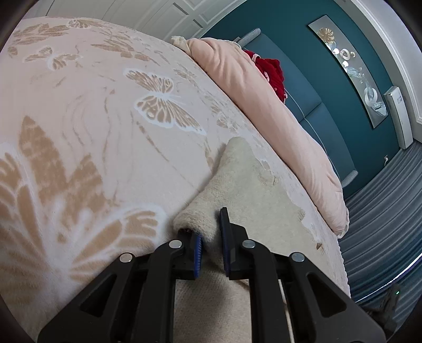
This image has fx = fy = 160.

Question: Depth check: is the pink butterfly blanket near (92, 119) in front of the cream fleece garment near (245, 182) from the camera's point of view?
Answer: yes

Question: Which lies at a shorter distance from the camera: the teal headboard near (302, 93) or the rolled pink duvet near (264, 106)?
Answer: rolled pink duvet

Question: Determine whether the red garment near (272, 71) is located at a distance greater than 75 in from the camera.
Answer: no

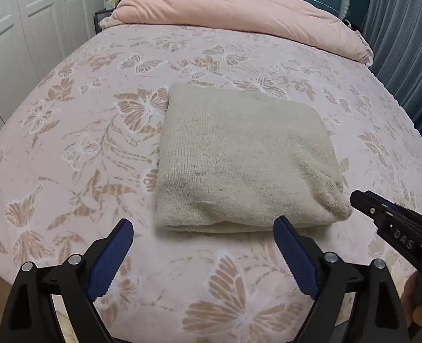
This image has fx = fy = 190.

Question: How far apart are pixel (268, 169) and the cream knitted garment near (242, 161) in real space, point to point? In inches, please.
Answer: 1.2

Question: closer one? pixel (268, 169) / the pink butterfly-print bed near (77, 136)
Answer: pixel (268, 169)

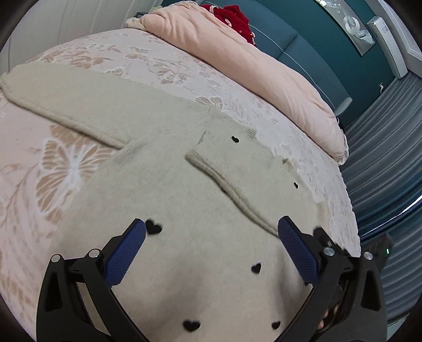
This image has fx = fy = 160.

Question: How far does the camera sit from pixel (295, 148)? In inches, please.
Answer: 23.7

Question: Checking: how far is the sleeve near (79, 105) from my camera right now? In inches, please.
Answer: 7.3

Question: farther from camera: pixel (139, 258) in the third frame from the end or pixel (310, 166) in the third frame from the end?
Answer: pixel (310, 166) in the third frame from the end

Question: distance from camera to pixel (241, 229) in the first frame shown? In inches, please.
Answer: 3.7

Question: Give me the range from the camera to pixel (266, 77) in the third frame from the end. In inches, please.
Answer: 34.0

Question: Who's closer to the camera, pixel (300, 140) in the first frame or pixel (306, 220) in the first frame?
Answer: pixel (306, 220) in the first frame

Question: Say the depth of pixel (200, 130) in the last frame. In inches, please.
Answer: 12.2

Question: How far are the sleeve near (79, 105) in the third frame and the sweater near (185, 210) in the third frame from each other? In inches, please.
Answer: 9.5

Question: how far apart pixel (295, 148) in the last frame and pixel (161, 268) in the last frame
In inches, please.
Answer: 25.3

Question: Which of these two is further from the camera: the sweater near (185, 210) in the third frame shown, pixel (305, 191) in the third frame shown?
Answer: pixel (305, 191) in the third frame shown

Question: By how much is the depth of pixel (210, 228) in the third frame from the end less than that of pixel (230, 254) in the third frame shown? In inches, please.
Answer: 4.0

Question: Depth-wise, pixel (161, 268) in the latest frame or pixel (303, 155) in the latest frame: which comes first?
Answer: pixel (161, 268) in the latest frame

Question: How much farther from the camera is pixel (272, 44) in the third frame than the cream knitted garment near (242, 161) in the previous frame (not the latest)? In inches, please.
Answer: 33.7

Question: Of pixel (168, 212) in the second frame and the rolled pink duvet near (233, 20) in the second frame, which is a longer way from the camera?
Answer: rolled pink duvet near (233, 20) in the second frame

